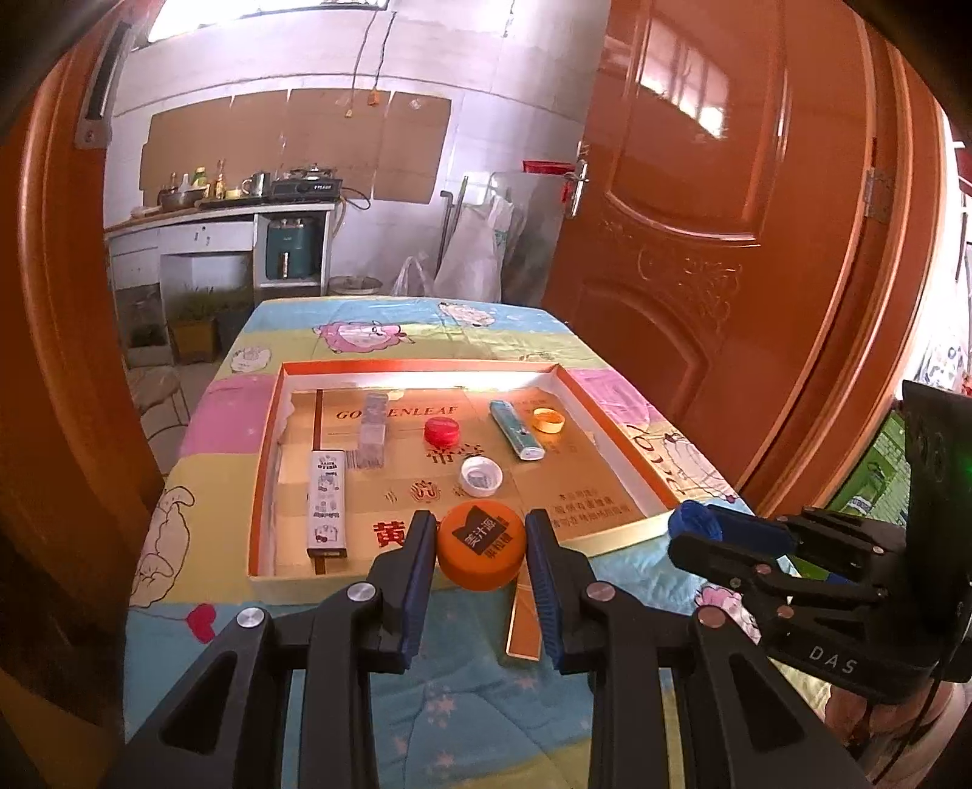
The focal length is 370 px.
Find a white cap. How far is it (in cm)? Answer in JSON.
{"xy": [481, 475], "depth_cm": 27.4}
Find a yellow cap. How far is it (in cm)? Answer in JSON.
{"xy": [548, 420], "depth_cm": 36.4}
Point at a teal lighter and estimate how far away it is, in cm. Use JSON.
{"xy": [515, 430], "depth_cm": 32.6}
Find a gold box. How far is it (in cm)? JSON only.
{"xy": [525, 625], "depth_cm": 18.3}
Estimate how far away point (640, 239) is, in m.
0.746
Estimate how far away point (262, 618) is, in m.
0.063
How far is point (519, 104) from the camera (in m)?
1.561
